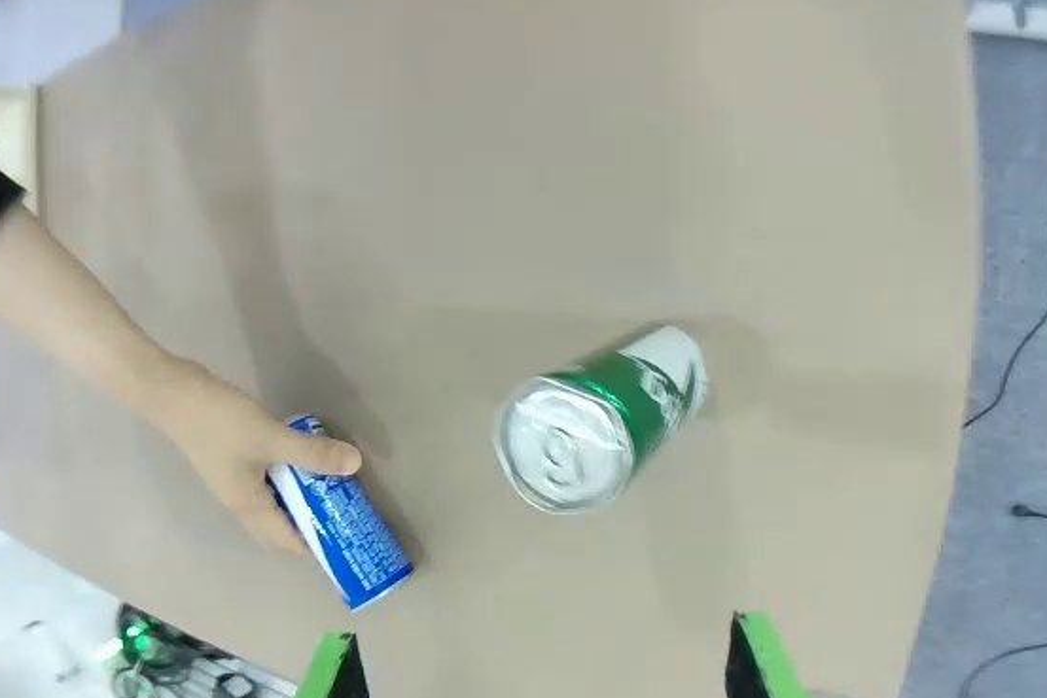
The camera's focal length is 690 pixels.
1. If the two objects were slid sideways until they lined up along the camera's line of sight, which would be blocked from view, the green can at [599, 418] or the blue can at [343, 532]?
The blue can.
2. If the arm on the image's left takes whichever of the two is further left, which does it take, the green can at [599, 418] or the blue can at [343, 532]?
The blue can.
3. Supposing the image were spun a quarter turn four times, would the green can at [599, 418] lie to the right or left of the blue can at [343, 532]?
Right.
4. If the camera fired its flash, would the green can at [599, 418] catch less of that light than the blue can at [343, 532]?
No.
5. A caption banner slides in from one edge of the photo. From which edge, top or bottom, must it come to cover the green can at [599, 418] before the blue can at [343, 532]?
Top.
